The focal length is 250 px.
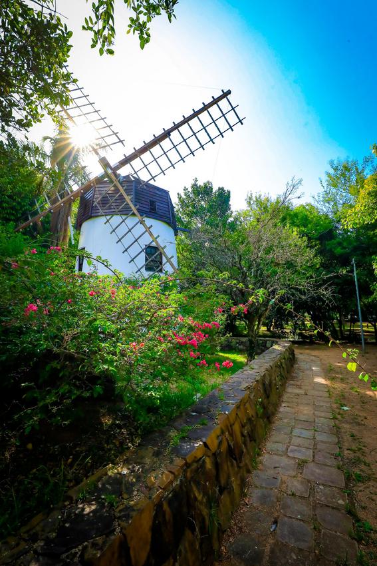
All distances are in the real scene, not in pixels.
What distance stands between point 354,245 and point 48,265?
15.9 m

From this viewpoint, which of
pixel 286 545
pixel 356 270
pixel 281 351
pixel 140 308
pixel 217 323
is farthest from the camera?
pixel 356 270

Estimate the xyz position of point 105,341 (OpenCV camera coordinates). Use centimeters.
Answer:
(-87, 61, 259)

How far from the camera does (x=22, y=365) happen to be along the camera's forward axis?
7.84 feet

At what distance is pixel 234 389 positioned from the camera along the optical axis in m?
3.60

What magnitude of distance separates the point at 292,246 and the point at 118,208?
8.61 metres

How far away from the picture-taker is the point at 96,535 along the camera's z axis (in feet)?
4.04

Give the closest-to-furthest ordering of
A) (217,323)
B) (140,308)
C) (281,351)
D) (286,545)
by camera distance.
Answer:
(286,545)
(140,308)
(217,323)
(281,351)

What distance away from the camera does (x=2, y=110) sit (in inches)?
113

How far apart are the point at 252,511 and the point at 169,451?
1.19 meters

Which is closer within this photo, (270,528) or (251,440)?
(270,528)

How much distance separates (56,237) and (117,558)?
52.4ft

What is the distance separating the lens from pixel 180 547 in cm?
161

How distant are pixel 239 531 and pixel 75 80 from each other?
521cm

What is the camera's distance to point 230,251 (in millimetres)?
9344

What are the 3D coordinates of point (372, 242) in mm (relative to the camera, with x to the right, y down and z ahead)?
(9950, -2217, 13406)

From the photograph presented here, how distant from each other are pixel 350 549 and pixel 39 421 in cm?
285

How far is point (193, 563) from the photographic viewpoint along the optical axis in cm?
167

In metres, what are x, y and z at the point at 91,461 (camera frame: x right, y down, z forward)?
(-0.82, 1.51, 2.10)

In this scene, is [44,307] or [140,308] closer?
[44,307]

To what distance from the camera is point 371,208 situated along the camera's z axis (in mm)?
9805

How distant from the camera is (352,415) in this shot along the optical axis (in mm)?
4578

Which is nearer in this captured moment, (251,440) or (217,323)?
(251,440)
